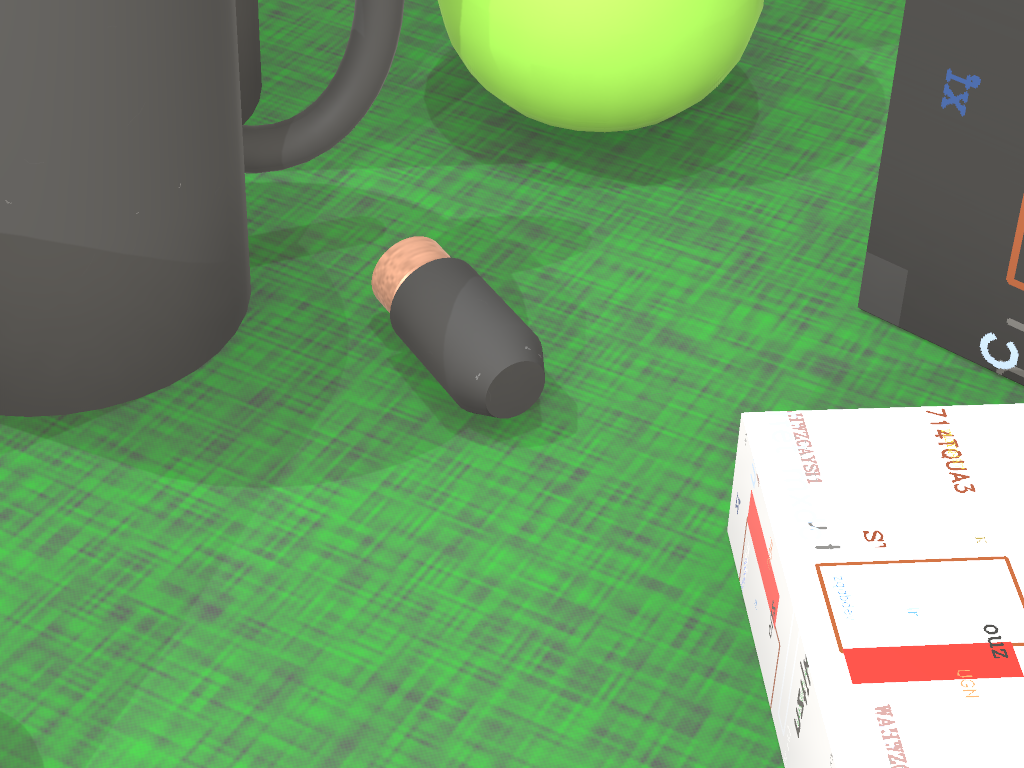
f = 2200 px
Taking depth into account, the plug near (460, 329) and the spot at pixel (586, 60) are 3.3 inches apart.
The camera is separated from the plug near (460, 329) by 16.6 inches.
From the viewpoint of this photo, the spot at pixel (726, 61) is 19.4 inches away.
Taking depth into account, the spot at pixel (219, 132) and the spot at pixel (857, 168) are 6.3 inches apart.
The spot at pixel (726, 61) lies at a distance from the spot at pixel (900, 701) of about 7.9 inches.
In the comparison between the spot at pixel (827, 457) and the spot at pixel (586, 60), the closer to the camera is the spot at pixel (827, 457).
